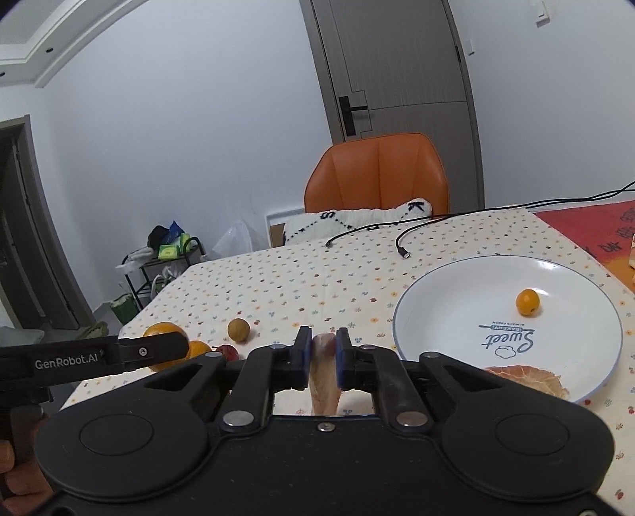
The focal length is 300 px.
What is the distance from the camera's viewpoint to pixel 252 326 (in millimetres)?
343

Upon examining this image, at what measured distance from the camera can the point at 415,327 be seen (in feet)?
0.800

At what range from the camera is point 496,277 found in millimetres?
279

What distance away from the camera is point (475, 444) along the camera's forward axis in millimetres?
44

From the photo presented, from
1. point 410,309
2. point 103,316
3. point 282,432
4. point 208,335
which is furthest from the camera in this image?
point 103,316

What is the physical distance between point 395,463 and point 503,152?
5.326ft

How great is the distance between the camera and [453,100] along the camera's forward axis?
4.697ft

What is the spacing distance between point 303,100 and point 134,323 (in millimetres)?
1516

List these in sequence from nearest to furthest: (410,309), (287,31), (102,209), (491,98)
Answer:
(410,309)
(491,98)
(287,31)
(102,209)

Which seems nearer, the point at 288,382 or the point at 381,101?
the point at 288,382

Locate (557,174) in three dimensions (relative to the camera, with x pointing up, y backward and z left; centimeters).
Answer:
(34.5, -86.3, -90.0)

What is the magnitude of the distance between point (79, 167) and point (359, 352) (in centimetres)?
267.1

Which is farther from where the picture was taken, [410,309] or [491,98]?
[491,98]

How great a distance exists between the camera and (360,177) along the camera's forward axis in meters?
0.942

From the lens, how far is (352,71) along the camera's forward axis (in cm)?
141.1

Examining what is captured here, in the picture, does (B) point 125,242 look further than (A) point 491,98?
Yes

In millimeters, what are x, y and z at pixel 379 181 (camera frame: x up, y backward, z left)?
(266, -931, -172)

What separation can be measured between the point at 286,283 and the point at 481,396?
38.1cm

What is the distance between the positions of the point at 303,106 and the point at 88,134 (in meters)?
1.709

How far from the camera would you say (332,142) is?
1.607 m

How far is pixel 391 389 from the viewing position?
0.071 meters

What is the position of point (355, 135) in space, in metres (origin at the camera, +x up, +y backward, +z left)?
(0.720, -1.571, -0.162)

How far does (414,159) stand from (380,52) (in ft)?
3.345
